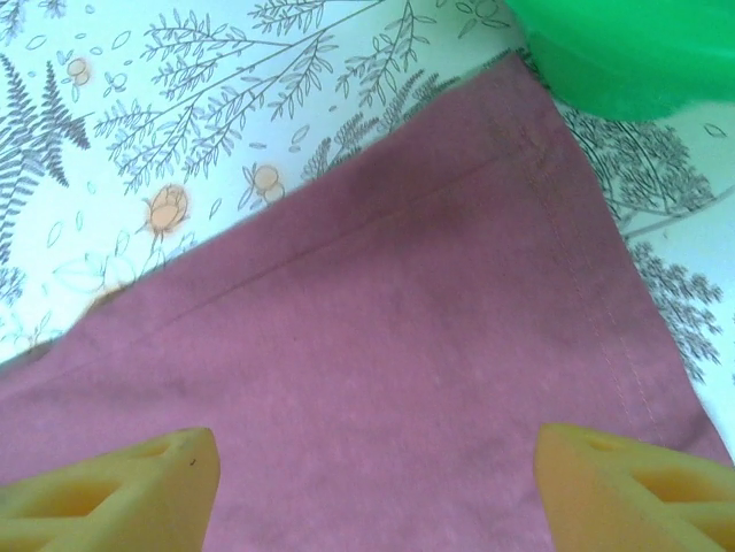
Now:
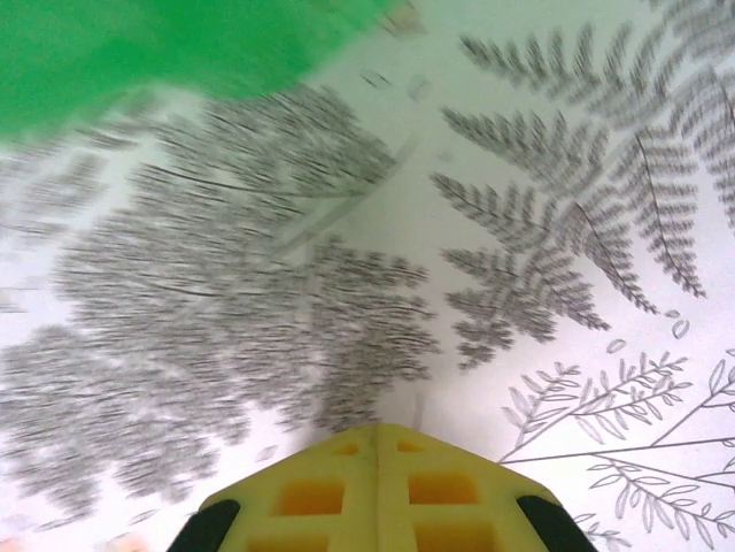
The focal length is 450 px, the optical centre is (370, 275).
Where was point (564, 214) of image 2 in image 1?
out of view
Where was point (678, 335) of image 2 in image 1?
out of view
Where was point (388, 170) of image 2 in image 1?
[707, 204]
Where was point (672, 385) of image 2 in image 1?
out of view
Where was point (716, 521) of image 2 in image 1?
out of view
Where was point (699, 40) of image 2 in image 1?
out of view
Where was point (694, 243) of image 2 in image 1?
out of view
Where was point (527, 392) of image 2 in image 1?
out of view
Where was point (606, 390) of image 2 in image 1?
out of view
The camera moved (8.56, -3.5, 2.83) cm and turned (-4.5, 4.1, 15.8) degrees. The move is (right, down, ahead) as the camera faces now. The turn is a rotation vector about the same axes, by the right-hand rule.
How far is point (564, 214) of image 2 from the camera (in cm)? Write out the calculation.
Match in image 1: out of view, so can't triangulate
Depth ≈ 12.0 cm
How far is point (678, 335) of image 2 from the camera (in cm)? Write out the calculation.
Match in image 1: out of view, so can't triangulate
Depth ≈ 11.7 cm
